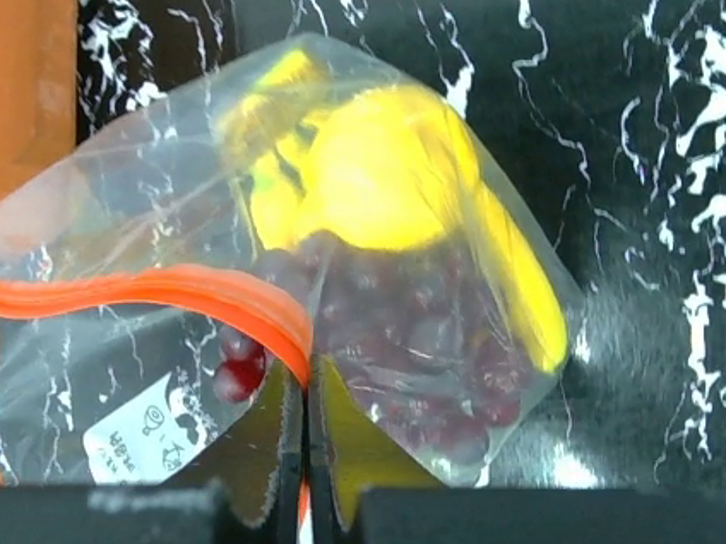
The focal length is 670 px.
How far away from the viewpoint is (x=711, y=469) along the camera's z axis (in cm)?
33.4

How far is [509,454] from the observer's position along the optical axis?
1.175 ft

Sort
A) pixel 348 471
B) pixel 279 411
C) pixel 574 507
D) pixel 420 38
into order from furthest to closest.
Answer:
pixel 420 38 > pixel 279 411 > pixel 348 471 > pixel 574 507

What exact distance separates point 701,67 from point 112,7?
1.103 feet

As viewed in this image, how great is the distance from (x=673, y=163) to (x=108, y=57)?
33.1 cm

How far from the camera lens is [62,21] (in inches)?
14.92

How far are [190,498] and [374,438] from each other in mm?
64

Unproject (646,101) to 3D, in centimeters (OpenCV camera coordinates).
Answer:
(13.7, -8.3, 33.6)

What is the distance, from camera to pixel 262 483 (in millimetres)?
79

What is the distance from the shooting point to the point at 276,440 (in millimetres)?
96

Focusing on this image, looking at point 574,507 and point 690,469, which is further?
point 690,469

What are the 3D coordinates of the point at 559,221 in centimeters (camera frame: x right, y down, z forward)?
(9.9, -2.5, 34.8)

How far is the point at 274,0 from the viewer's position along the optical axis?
0.39m

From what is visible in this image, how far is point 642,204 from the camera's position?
338 millimetres

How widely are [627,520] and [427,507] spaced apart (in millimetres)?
10

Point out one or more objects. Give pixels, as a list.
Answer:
- lemon (384,183)
- red-orange zipper (153,295)

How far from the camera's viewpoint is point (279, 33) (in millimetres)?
384

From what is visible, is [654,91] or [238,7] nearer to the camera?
[654,91]
